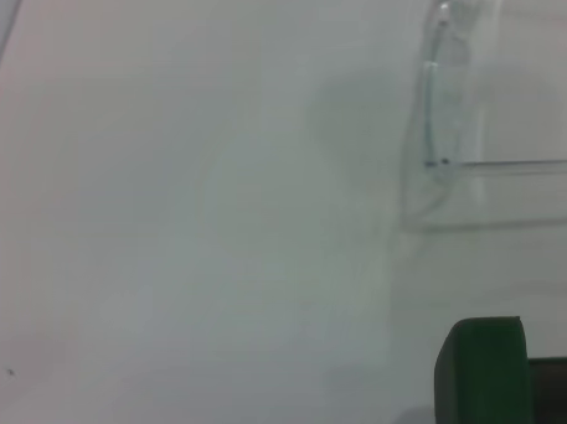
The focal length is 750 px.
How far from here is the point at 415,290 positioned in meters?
0.305

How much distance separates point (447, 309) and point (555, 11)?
0.143 m

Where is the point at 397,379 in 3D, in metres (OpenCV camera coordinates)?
(0.045, 0.066, 0.293)

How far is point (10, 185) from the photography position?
1.302 feet

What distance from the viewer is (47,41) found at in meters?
0.428

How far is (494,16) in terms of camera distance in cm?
34.4

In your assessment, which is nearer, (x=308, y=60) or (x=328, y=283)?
(x=328, y=283)

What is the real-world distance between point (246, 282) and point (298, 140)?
7.1cm

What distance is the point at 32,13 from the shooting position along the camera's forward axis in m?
0.440

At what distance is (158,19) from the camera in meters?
0.410

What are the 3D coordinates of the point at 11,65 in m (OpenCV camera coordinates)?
(-0.150, -0.081, 0.430)

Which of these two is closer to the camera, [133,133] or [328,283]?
[328,283]

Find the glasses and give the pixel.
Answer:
(442, 127)

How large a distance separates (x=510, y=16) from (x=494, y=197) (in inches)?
3.48

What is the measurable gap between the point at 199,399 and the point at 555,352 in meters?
0.144

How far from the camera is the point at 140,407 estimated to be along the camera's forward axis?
1.064ft

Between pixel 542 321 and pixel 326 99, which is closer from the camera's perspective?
pixel 542 321

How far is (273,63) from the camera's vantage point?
1.227ft
